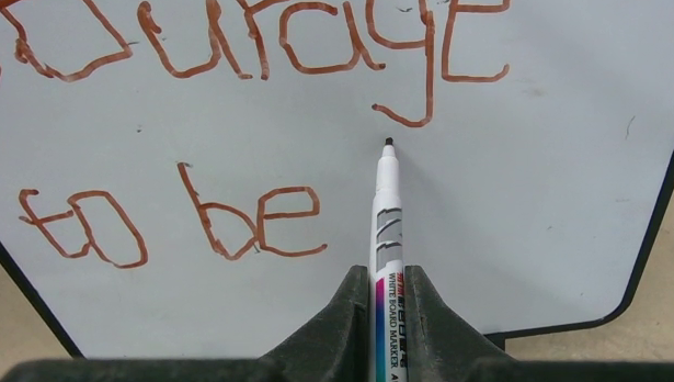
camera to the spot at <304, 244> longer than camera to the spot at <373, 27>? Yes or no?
yes
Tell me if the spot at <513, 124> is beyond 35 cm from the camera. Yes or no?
no
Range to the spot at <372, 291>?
It's roughly 12.9 cm from the lens.
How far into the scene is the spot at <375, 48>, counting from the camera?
Somewhere near 16.6 cm.
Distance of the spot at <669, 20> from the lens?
The camera is 15.8 cm from the spot at <669, 20>.
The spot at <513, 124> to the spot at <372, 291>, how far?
approx 9.5 cm
